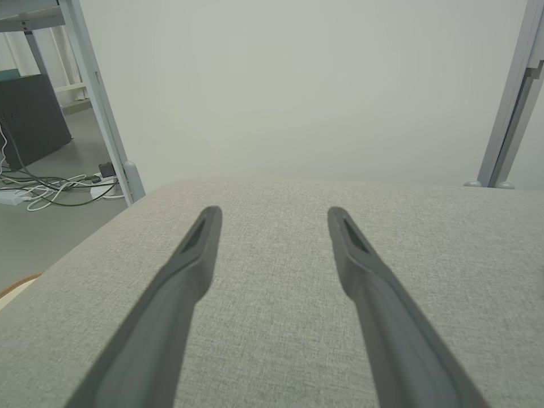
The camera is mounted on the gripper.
- How far is the spot at (215, 135) from where the picture was taken? (Unit: cm)
- approx. 77.0 centimeters
- Along the viewing direction, how far away is the spot at (292, 68)? (Unit: cm)
- approx. 62.2 centimeters
- What is the Euclidean distance between the spot at (55, 110) and the spot at (8, 270)? (Unit: cm)
- approx. 123.5 centimeters
- From where this photo was taken, how far away is the spot at (166, 196)? (Unit: cm)
- approx. 42.9 centimeters
- i need the depth for the spot at (8, 270)
(Unit: cm)
- approx. 95.8 centimeters
- I want the one farther from the camera, the spot at (17, 264) or the spot at (318, 148).
- the spot at (17, 264)
- Looking at this photo, what's the depth of the spot at (55, 110)? (Unit: cm)
- approx. 175.7 centimeters
